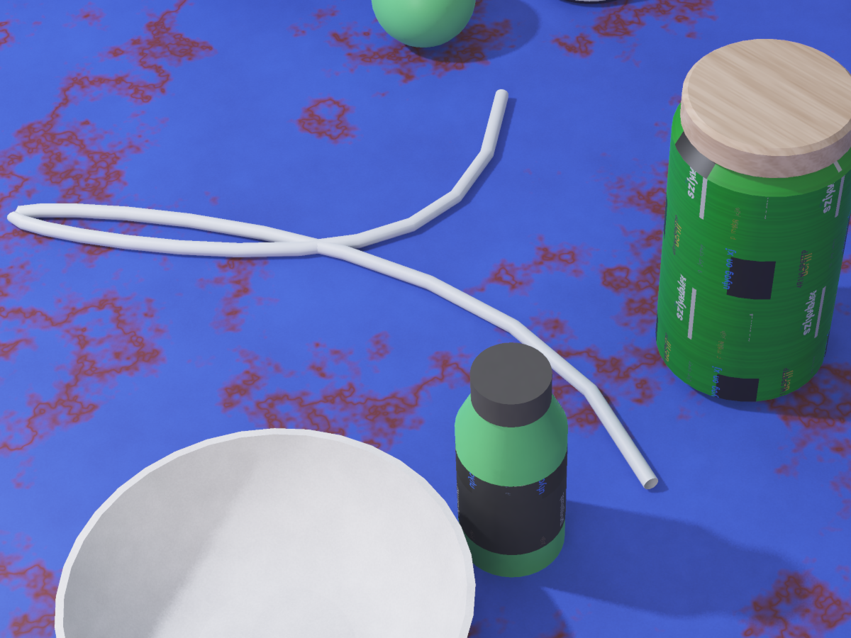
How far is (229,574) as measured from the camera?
2.465 feet

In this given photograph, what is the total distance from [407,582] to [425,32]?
12.80 inches

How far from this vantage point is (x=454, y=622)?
699 mm

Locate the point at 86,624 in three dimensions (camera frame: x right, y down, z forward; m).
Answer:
(-0.126, 0.113, 0.707)

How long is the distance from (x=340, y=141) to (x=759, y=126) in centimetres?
27.5

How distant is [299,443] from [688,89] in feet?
0.668

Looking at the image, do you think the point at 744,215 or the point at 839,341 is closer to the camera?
the point at 744,215

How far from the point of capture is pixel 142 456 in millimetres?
800

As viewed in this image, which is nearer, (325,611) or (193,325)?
(325,611)

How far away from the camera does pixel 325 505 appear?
75.4 centimetres

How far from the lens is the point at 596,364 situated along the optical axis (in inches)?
32.52

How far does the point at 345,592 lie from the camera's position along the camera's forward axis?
29.29 inches

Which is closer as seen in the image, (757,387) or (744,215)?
(744,215)

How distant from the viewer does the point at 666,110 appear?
36.90 inches

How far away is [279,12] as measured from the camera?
1001 millimetres

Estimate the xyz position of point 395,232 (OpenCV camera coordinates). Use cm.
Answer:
(-1.4, -4.0, 87.9)

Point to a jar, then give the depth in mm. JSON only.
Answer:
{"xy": [754, 219], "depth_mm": 724}

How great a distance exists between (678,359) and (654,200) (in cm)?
11.6
